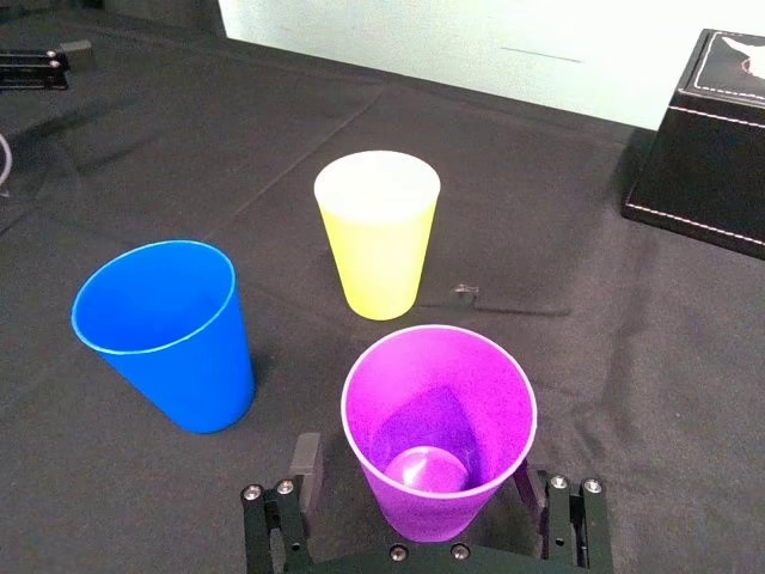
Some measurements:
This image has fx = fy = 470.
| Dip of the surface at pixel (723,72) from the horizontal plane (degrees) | 1° |
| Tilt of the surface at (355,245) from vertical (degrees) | 9° |
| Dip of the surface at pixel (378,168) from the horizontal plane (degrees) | 69° |
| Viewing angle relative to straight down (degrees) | 44° |
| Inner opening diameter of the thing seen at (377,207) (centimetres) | 5.7 centimetres |
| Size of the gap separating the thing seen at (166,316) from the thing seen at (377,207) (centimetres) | 4.9 centimetres |
